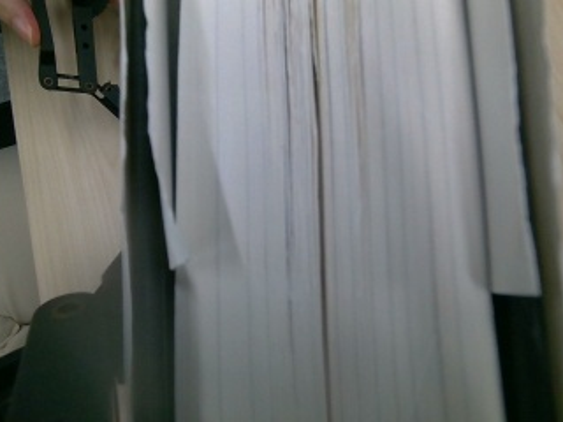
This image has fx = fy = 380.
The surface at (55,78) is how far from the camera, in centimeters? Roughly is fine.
21
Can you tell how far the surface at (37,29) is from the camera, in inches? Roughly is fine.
8
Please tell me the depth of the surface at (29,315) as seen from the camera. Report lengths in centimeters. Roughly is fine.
36
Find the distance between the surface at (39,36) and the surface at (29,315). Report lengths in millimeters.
280
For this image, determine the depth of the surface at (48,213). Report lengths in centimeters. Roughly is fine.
27
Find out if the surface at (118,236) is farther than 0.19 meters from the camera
yes
